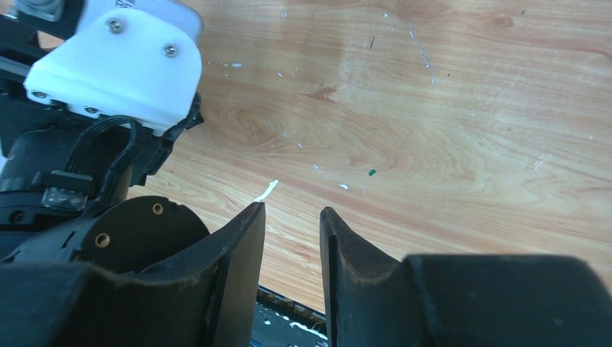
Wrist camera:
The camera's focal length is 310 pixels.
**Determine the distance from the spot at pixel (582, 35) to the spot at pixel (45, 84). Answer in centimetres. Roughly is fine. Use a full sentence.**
The distance of the spot at pixel (582, 35) from the spot at pixel (45, 84) is about 24 cm.

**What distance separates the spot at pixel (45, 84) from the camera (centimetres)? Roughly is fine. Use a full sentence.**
In this image, the depth of the spot at pixel (45, 84) is roughly 12 cm.

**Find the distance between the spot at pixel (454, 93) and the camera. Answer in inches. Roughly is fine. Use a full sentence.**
The distance between the lens and the spot at pixel (454, 93) is 7 in.

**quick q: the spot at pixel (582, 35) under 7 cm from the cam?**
no

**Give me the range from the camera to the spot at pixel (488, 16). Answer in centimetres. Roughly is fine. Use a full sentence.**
The distance from the camera to the spot at pixel (488, 16) is 17 cm.

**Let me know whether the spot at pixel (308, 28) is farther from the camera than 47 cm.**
no

